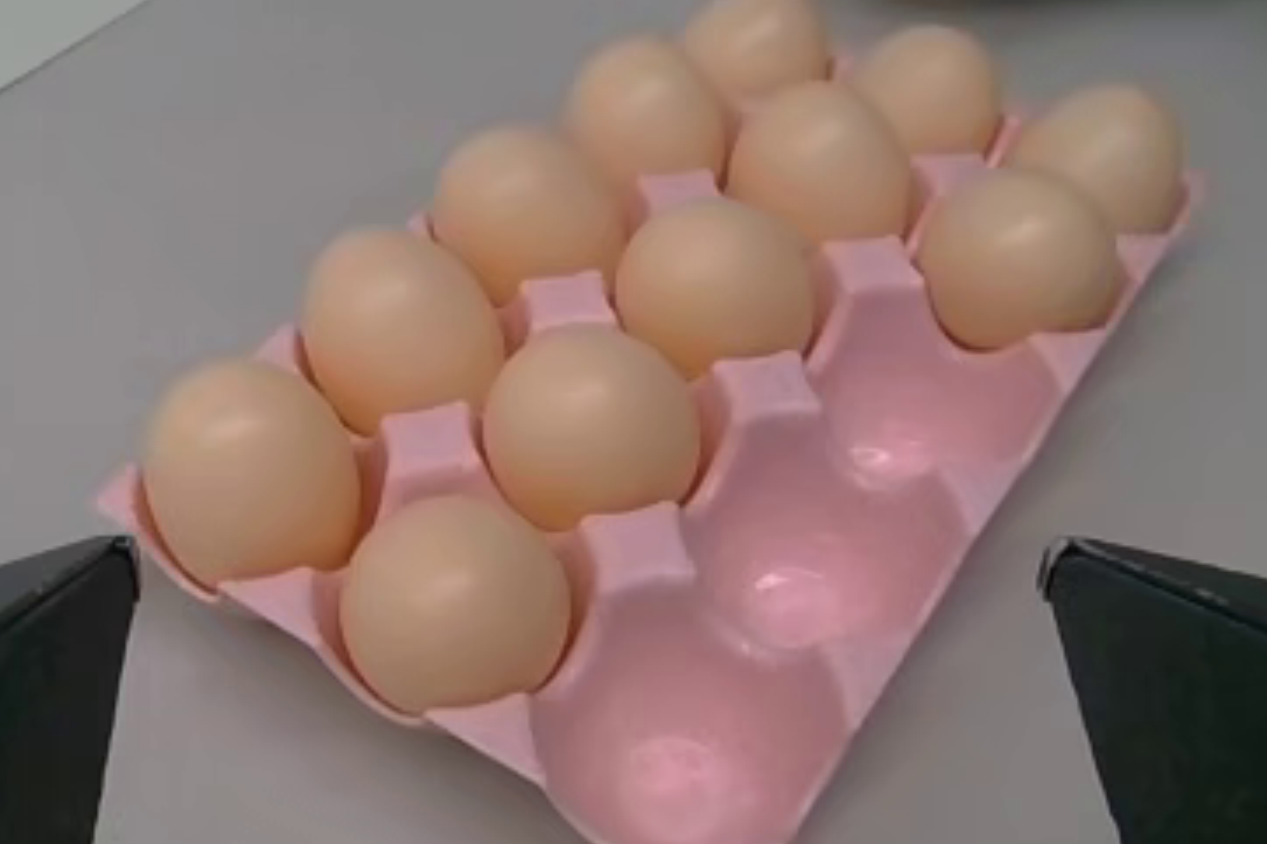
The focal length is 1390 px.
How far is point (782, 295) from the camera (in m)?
0.261
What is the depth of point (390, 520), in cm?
22.4
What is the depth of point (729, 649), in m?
0.231
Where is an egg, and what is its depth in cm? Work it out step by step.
Position in the image: (246, 453)
Endpoints: (252, 362), (252, 576)
Size in pixels = 576 − 362 = 214 px
Actual size ≈ 3.8 cm
Distance from the camera = focal length × actual size / size in pixels = 1390 × 3.8 / 214 = 24.7 cm
